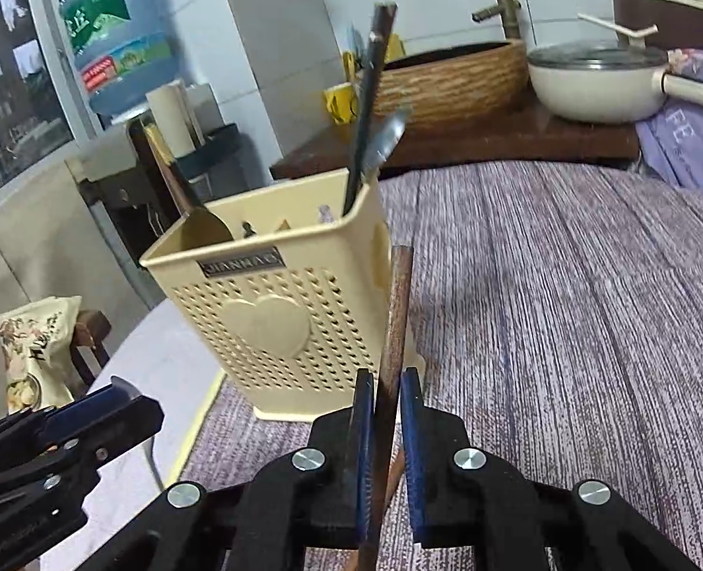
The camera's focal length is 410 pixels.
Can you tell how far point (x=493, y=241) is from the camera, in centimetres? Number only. 39.9
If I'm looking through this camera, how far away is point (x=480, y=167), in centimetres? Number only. 54.7
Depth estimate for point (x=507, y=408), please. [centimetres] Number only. 24.2
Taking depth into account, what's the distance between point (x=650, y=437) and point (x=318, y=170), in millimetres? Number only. 813
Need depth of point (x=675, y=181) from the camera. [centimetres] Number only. 47.6
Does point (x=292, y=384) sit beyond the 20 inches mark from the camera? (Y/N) N
